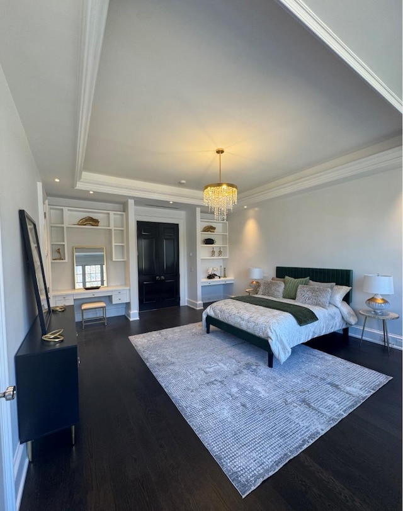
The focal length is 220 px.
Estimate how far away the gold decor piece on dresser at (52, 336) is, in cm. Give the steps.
Endpoints: (41, 338), (63, 335)
Physical size ≈ 17.8 cm
Size in the image = √((63 − 41)² + (338 − 335)²) = 22 px
Depth = focal length × physical size / size in the image = 220 × 17.8 / 22 = 178.0 cm
